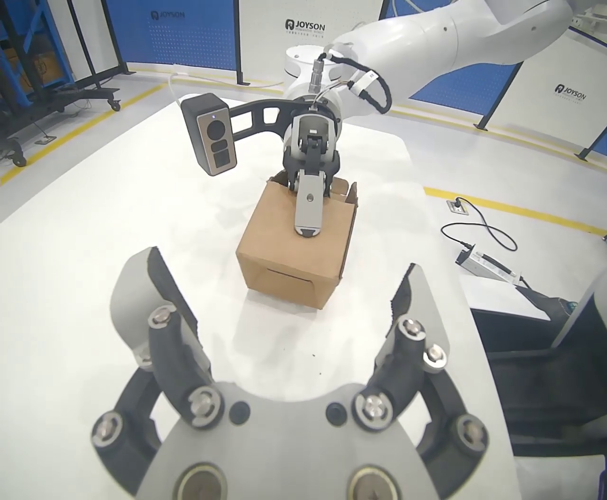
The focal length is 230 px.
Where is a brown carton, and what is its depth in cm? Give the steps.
Location: (283, 264)
Opposite edges: (248, 223), (347, 248)
Span in the image = sqrt((347 - 248)^2 + (248 - 223)^2) = 102 px
Real span: about 8.2 cm
Depth = focal length * real span / span in the image = 230 * 8.2 / 102 = 18.5 cm
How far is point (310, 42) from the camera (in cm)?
222.5
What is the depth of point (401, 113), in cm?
258.3
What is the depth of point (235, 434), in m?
0.054
